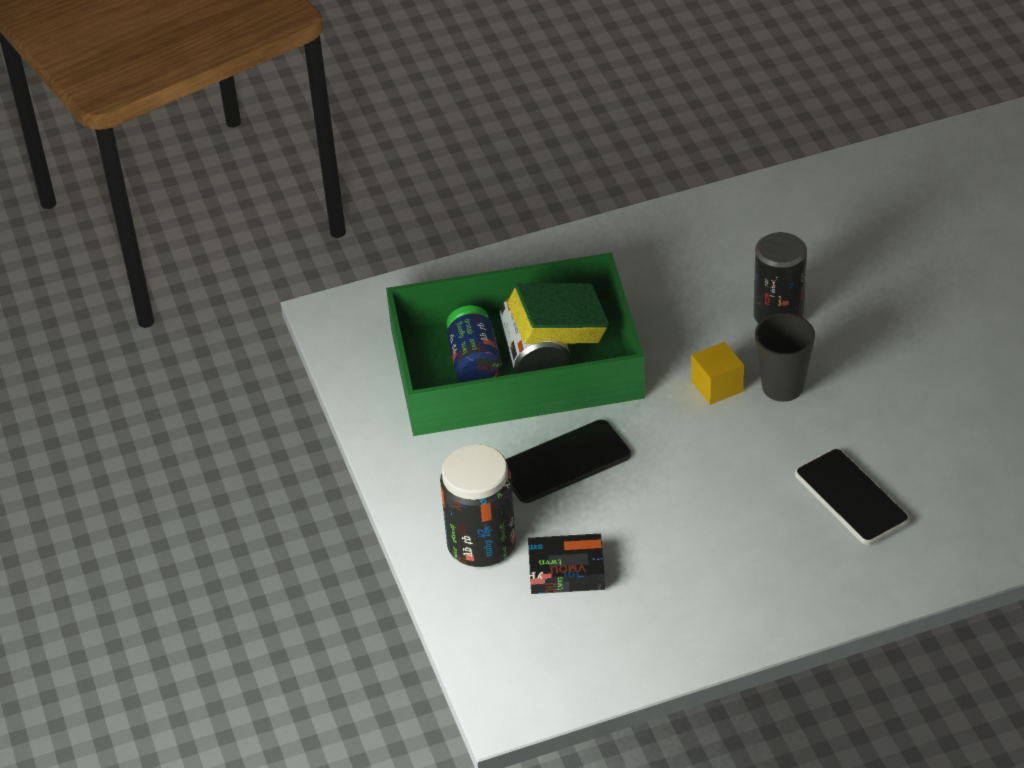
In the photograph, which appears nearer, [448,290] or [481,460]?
[481,460]

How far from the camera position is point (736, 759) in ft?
11.234

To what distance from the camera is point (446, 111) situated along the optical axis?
447.7cm

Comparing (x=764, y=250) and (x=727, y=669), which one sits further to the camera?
(x=764, y=250)

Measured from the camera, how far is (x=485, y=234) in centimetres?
423.2

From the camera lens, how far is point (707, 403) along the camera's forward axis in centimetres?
308.2

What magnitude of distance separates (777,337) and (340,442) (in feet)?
1.869

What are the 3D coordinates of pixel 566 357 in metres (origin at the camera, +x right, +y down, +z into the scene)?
(0.069, -0.034, 3.085)

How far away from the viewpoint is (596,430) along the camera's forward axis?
3.047m

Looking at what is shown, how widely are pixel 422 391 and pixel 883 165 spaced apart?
797 millimetres

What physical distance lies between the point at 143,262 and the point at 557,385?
1386mm

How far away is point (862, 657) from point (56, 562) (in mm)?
1240

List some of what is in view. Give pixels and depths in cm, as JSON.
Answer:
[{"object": "can", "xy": [779, 275], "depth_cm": 309.1}, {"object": "block", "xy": [717, 373], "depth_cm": 305.0}]

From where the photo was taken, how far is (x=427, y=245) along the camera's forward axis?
422.0cm

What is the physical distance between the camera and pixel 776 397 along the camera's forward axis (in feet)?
10.083

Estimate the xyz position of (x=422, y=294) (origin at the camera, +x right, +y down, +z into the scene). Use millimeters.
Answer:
(-117, -117, 3164)

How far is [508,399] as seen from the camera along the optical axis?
305.1 centimetres

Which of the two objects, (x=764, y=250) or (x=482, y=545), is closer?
(x=482, y=545)
